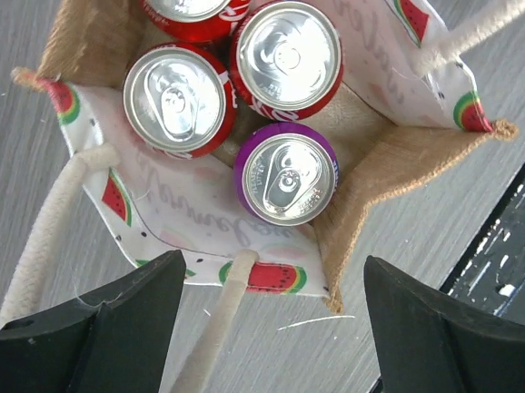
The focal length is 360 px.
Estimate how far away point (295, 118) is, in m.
0.201
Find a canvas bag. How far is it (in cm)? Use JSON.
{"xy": [400, 113], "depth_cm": 23.7}
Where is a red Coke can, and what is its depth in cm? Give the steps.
Position in the image: (196, 22)
Edges: (153, 22), (240, 22)
Apparent span = 240 - 153 = 87 px
Real span ≈ 4.5 cm
Distance from the camera = focal length × real span / apparent span = 360 × 4.5 / 87 = 18.6 cm
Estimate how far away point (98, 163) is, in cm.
17.1
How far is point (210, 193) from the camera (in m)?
0.238
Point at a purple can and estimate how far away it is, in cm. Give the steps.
Position in the image: (287, 165)
Edges: (234, 174), (338, 174)
Apparent span = 338 - 234 = 104 px
Real span ≈ 6.0 cm
Distance from the camera = focal length × real span / apparent span = 360 × 6.0 / 104 = 20.8 cm
